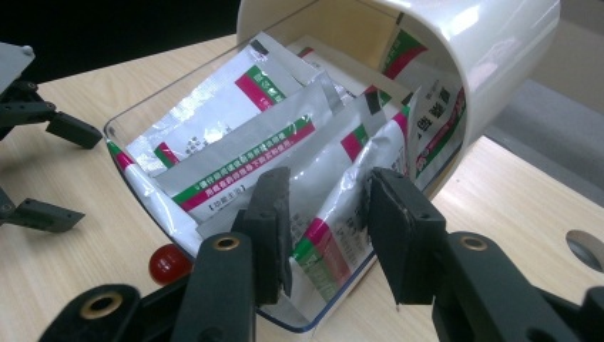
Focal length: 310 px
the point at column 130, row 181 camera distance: 10.8 cm
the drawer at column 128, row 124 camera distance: 13.8 cm
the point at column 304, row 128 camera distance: 11.7 cm
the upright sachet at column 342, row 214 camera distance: 8.9 cm
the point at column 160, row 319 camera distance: 6.1 cm
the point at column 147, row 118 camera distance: 14.2 cm
